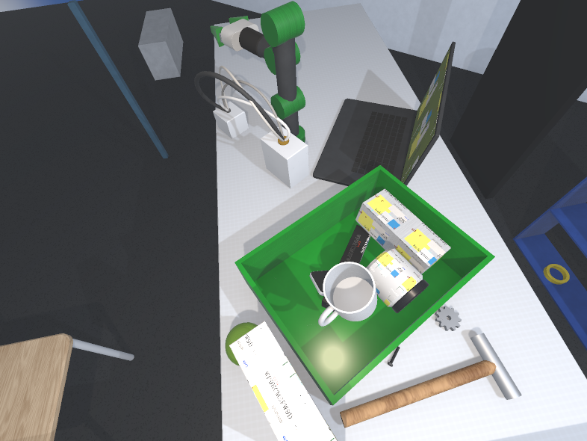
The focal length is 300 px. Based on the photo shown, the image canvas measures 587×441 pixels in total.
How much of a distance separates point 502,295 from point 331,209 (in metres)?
0.41

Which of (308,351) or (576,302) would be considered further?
(576,302)

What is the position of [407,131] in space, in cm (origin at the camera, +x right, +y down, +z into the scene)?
(34.6, -27.0, 89.9)

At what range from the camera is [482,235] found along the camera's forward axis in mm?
715

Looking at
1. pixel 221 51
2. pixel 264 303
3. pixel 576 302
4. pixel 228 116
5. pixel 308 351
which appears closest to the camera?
pixel 264 303

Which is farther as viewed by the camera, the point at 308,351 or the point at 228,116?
the point at 228,116

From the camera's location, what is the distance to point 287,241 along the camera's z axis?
0.65m

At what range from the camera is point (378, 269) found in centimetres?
55.5

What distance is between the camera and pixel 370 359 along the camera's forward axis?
588 millimetres

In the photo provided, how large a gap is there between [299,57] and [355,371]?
749 mm

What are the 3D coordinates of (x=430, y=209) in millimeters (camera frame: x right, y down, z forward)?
(289, -22, 623)

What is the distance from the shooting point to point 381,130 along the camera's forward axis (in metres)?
0.91

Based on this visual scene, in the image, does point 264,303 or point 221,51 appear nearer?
point 264,303

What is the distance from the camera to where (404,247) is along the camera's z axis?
0.61 metres

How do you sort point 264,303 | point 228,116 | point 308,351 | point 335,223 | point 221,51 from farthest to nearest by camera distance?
1. point 221,51
2. point 228,116
3. point 335,223
4. point 308,351
5. point 264,303

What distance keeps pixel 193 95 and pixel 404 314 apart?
2.54 m

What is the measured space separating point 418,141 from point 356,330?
476 mm

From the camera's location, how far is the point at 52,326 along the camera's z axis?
5.146ft

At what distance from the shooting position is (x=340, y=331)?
2.030 feet

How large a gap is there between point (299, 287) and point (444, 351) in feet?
1.04

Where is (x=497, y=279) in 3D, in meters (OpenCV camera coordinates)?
(0.454, 0.130, 0.657)

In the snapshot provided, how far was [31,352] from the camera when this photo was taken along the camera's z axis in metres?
1.05

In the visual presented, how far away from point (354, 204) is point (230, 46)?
56.1 cm
